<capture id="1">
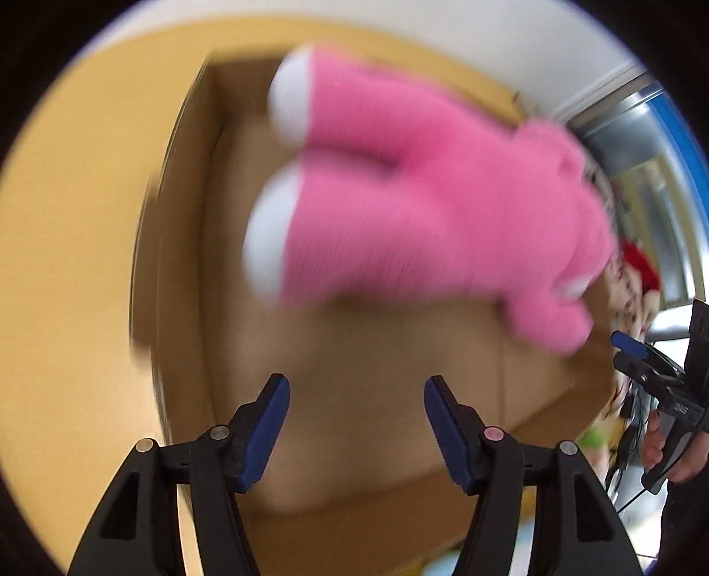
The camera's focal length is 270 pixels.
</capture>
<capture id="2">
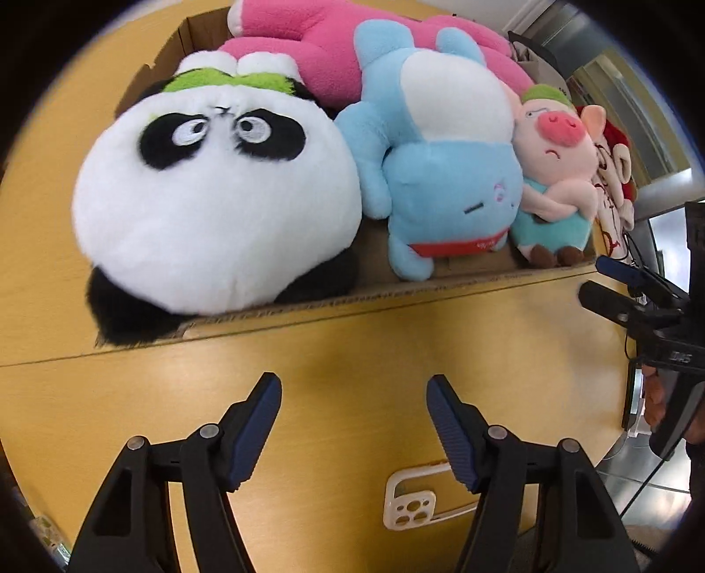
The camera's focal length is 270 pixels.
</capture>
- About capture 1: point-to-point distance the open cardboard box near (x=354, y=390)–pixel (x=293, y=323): 60 millimetres
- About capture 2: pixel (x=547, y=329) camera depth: 250 millimetres
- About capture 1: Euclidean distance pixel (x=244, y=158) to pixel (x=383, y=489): 268 millimetres
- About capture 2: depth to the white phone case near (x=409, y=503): 194 millimetres
